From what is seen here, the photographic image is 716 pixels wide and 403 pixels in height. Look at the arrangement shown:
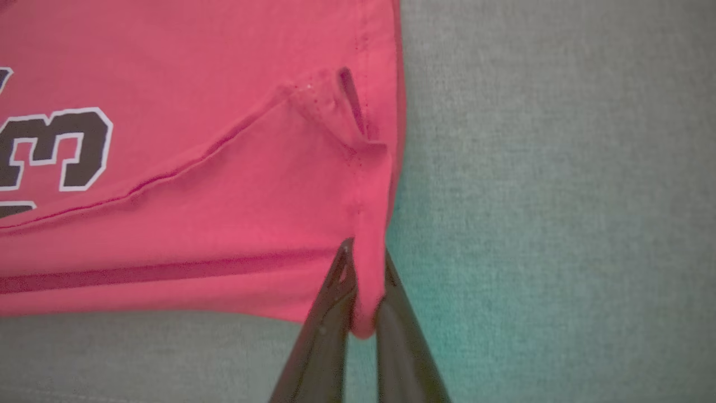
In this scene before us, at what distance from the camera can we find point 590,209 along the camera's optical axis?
0.110 metres

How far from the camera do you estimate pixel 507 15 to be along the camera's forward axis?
0.123 m

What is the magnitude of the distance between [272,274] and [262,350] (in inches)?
1.35

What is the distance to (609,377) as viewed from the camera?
10.4 centimetres

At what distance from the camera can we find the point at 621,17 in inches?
4.72

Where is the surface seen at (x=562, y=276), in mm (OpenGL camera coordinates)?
(82, -21, -108)

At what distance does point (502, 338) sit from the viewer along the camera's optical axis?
0.108 metres

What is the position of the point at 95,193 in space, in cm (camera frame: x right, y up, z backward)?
(-12.4, 1.4, -12.6)

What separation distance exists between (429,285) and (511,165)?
61mm

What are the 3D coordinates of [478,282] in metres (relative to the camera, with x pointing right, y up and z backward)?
(0.049, -0.024, -0.111)

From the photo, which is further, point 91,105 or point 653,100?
point 91,105

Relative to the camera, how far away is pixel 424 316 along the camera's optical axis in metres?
0.112

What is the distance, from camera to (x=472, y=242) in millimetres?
112

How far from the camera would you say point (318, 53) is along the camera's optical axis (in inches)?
4.84

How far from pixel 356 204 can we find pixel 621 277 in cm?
11.1

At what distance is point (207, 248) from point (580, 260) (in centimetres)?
15.3

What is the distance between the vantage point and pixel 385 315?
6.8 cm

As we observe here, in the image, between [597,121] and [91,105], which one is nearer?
[597,121]

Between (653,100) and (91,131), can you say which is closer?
(653,100)

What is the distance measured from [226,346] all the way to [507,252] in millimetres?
126

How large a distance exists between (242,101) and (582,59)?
0.154 metres
